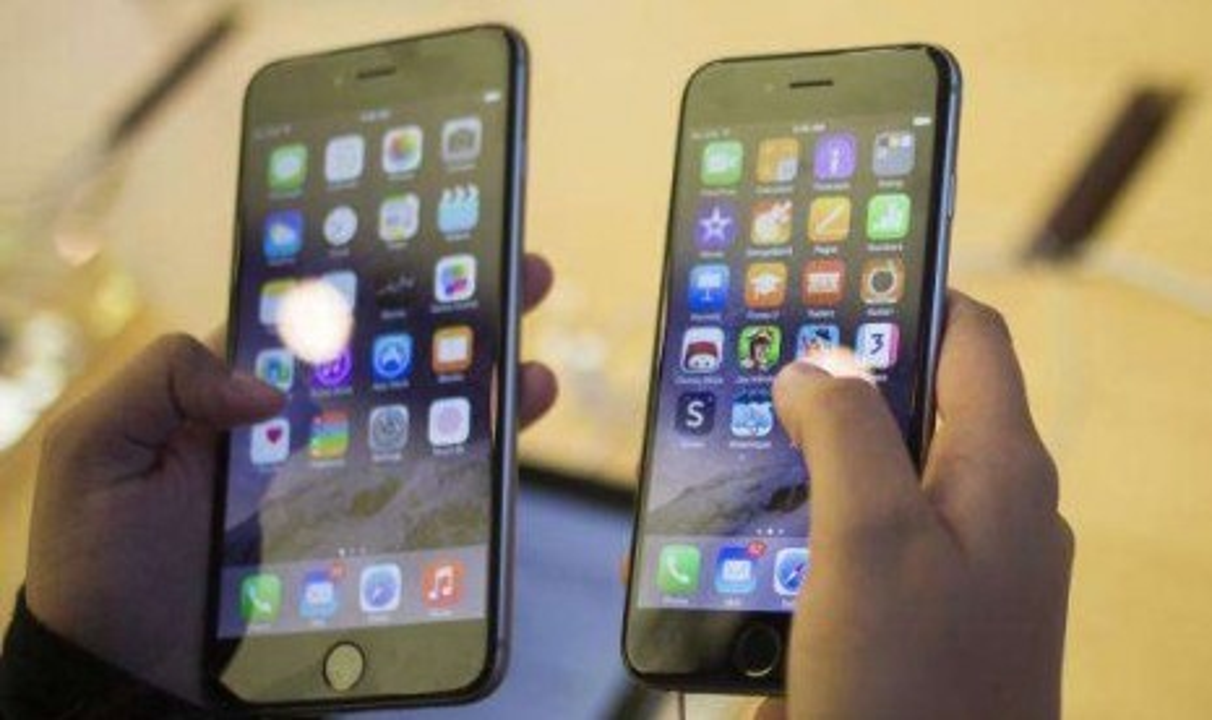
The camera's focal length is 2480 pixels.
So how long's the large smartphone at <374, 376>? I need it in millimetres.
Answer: My estimate is 156 mm.
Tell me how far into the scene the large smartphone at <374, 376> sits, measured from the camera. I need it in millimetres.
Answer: The camera is 584 mm from the large smartphone at <374, 376>.
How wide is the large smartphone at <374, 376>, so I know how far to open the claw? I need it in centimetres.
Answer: 6.6 cm or so.
